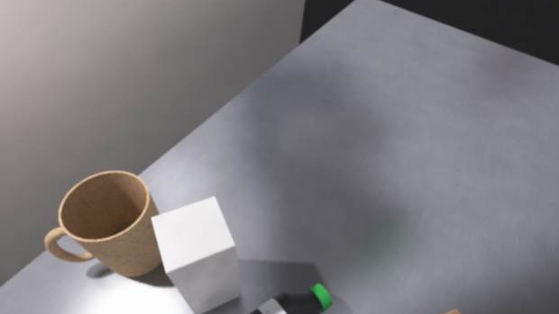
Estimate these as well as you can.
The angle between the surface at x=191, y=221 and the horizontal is 0°.
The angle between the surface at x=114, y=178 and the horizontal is 90°.
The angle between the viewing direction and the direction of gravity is 40°.
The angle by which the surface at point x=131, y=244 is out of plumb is 1°.
